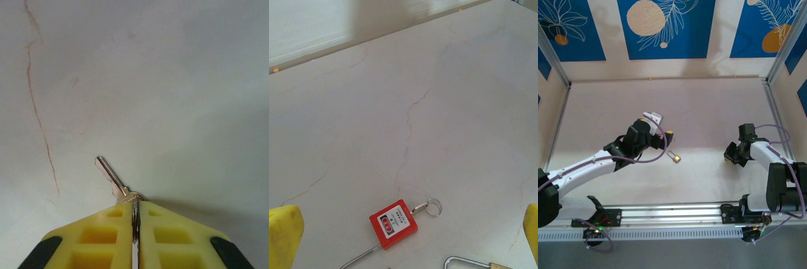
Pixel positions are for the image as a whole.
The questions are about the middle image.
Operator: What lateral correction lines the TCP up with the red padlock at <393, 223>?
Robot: 2.0 cm to the left
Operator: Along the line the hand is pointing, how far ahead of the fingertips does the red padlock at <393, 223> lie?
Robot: approx. 11.3 cm
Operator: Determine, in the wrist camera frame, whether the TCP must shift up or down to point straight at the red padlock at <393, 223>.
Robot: down
